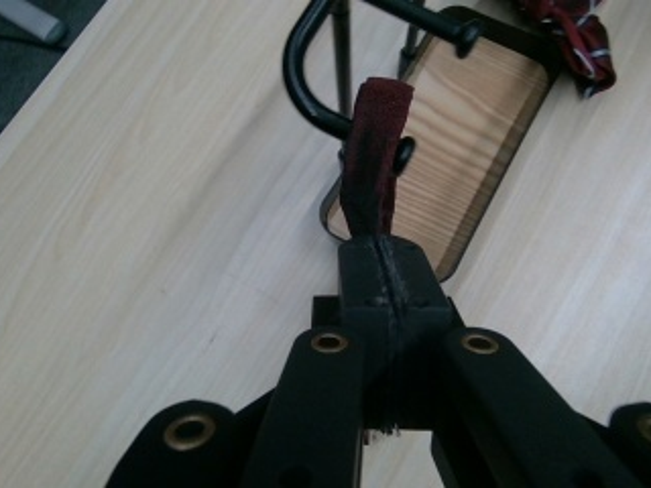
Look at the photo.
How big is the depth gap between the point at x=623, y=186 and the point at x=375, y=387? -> 227 mm.
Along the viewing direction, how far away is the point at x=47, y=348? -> 331 mm.
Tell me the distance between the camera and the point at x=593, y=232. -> 306 mm.
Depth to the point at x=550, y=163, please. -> 320 mm.
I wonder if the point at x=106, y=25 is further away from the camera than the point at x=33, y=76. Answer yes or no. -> No.
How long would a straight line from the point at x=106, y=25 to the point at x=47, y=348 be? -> 277 mm.
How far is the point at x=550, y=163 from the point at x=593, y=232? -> 58 mm.
